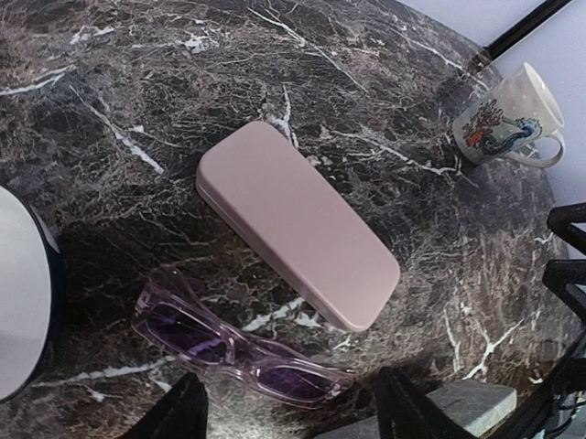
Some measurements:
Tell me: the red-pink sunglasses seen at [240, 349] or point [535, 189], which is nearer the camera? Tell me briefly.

The red-pink sunglasses seen at [240, 349] sit closer.

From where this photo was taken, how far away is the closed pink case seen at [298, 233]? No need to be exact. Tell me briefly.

204 mm from the camera.

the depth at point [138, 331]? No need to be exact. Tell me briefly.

It's roughly 174 mm from the lens.

